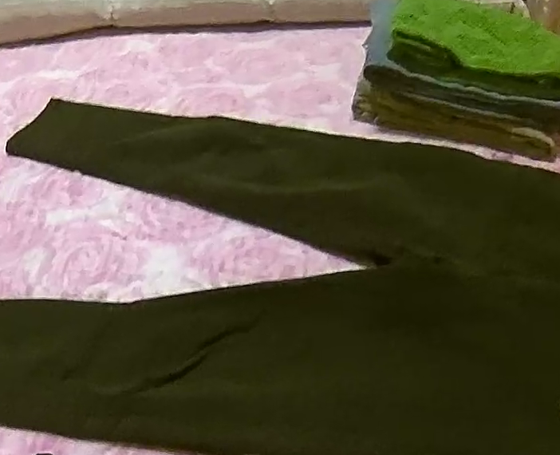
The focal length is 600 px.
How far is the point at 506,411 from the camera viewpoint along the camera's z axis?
48.2 cm

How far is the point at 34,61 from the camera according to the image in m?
1.004

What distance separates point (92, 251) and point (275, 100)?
0.390m

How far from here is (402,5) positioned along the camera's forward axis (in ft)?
2.737

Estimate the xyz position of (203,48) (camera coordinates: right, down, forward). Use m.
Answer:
(-0.124, -0.322, 1.028)

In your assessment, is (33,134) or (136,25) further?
(136,25)

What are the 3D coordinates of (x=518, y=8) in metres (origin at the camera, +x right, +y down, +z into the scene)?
(0.503, -0.453, 1.092)

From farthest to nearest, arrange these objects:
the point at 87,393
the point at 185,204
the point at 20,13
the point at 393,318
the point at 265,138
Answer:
the point at 20,13
the point at 265,138
the point at 185,204
the point at 393,318
the point at 87,393

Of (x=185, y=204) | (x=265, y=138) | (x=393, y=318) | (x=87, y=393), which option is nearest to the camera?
(x=87, y=393)

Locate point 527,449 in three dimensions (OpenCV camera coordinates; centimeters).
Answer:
(22.0, 17.6, 45.1)

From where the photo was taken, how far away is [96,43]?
41.21 inches

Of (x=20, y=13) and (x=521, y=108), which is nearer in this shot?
(x=521, y=108)

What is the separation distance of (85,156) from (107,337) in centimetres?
32.5

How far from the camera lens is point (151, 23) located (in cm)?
107.0

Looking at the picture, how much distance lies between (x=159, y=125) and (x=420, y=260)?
1.390ft

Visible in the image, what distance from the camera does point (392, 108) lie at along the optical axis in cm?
83.0

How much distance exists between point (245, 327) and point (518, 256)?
32.0cm

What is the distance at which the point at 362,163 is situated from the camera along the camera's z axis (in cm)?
77.3

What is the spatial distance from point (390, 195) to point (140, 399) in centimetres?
38.8

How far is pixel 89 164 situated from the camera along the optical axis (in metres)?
0.773

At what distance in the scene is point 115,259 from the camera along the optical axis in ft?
2.137

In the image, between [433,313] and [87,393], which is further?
[433,313]

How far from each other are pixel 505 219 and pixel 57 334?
20.62 inches
